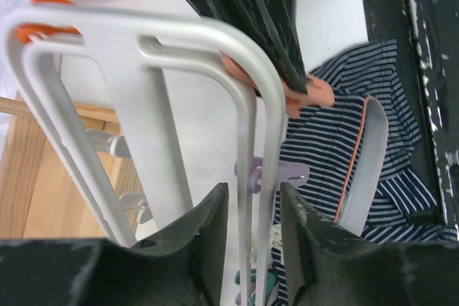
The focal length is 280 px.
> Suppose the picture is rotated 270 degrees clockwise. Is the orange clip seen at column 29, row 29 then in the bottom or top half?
Bottom
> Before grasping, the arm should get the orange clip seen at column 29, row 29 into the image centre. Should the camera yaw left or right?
Left
